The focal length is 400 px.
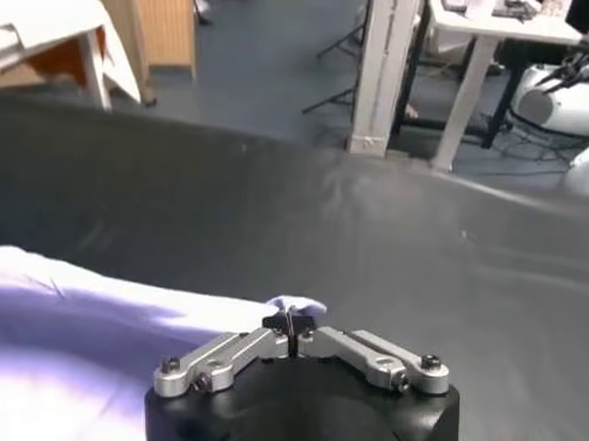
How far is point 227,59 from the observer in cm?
300.8

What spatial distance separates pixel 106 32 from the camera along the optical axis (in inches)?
44.02

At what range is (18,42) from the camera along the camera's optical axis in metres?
0.839

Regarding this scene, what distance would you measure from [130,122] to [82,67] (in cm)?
83.1

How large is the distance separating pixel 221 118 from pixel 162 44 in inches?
28.13

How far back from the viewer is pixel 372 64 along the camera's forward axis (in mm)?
1121

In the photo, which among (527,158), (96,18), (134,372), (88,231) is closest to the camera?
(134,372)

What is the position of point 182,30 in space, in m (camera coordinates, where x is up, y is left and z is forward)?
(1.205, 0.710, 2.474)

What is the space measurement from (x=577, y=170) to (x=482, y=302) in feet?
5.793

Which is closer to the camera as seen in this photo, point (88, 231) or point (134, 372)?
point (134, 372)

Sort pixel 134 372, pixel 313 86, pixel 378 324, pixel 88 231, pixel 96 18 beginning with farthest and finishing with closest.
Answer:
pixel 313 86
pixel 96 18
pixel 88 231
pixel 378 324
pixel 134 372

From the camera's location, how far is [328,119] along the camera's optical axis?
2.356 metres

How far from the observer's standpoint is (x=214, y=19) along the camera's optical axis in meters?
3.798

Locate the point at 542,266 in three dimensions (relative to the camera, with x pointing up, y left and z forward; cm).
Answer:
(-4.6, -24.3, 40.1)

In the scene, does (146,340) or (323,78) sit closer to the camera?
(146,340)

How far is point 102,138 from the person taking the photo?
51.7 cm

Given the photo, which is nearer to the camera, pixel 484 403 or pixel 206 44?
pixel 484 403

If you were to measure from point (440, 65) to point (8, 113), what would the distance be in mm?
3186

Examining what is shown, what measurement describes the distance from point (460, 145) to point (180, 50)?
182.6 cm

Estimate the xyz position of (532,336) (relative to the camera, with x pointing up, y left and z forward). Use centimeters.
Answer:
(-9.7, -19.7, 33.8)

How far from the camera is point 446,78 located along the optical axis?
295.4 centimetres

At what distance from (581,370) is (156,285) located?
0.352 metres

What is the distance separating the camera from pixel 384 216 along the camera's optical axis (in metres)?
0.441
